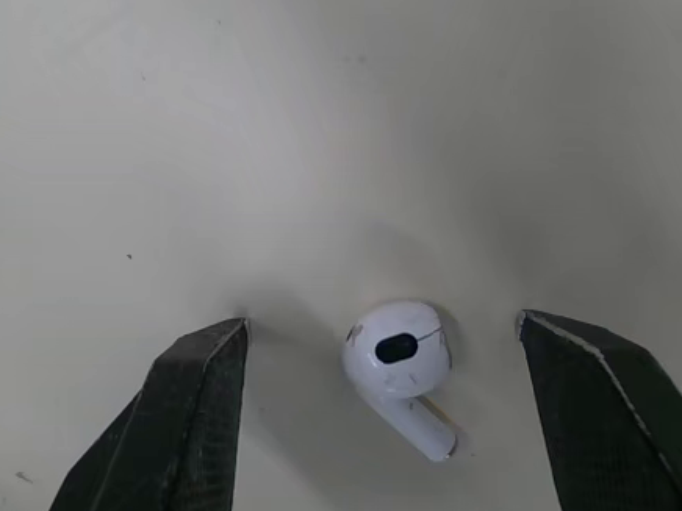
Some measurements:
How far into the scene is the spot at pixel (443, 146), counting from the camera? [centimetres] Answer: 9.4 cm.
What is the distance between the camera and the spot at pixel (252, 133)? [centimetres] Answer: 9.5 cm.
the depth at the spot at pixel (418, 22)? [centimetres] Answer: 8.9 cm.
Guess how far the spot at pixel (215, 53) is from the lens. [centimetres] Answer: 9.1 cm.
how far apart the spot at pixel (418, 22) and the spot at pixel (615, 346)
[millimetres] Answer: 53 mm.
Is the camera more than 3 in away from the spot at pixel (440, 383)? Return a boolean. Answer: True
